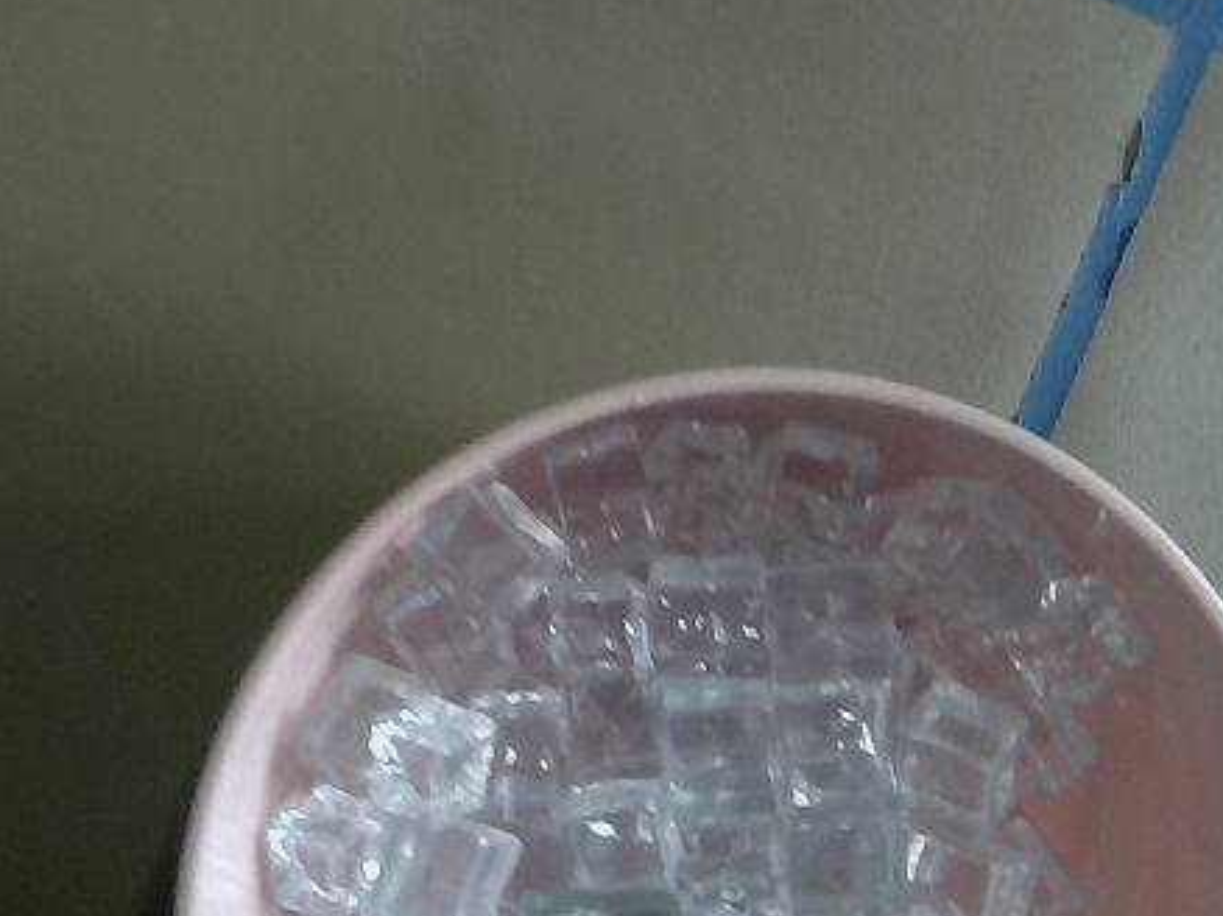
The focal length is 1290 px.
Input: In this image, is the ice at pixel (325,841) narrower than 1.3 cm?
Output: No.
